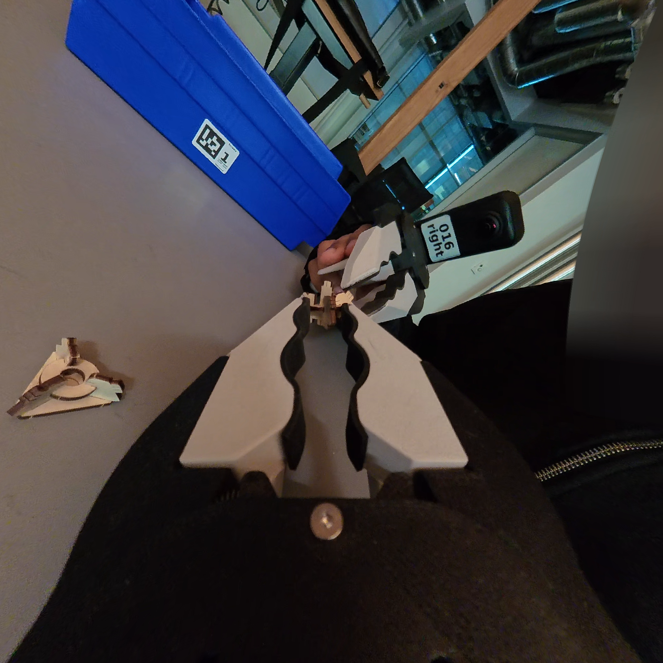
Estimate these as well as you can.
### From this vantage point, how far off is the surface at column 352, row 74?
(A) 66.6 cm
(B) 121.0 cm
(B)

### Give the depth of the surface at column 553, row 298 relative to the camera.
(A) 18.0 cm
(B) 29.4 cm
(B)

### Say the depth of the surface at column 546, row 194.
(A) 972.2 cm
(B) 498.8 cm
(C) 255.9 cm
(C)

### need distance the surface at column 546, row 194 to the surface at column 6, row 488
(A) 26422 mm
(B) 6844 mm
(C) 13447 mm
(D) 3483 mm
(D)

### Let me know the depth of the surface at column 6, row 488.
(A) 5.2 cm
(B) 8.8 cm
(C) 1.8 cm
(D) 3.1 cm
(B)

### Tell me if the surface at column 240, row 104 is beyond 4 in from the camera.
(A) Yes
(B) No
(A)

